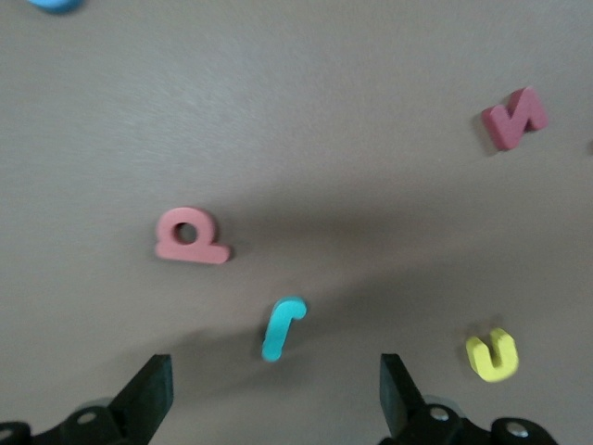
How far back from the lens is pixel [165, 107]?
16.1 centimeters
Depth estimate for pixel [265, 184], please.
17.0 centimeters
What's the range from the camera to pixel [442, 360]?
19.3 centimeters
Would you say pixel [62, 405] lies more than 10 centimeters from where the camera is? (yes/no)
yes
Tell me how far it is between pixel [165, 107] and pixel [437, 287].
16.0 centimeters
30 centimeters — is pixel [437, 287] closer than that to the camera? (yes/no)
yes
